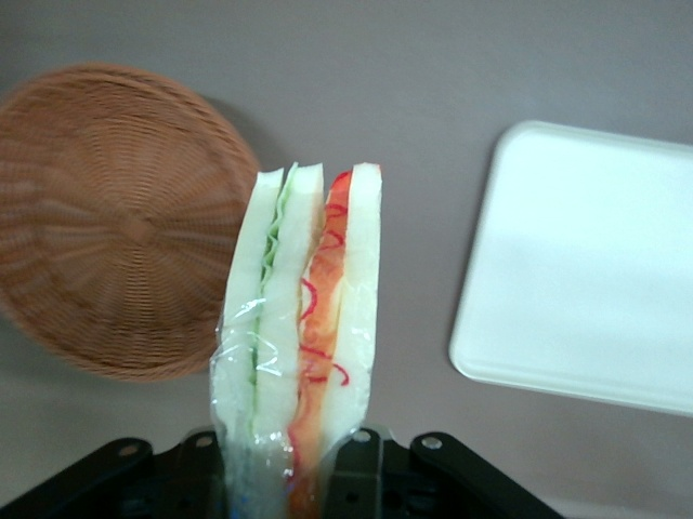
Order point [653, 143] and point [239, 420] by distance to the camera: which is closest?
Point [239, 420].
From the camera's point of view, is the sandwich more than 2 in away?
Yes.
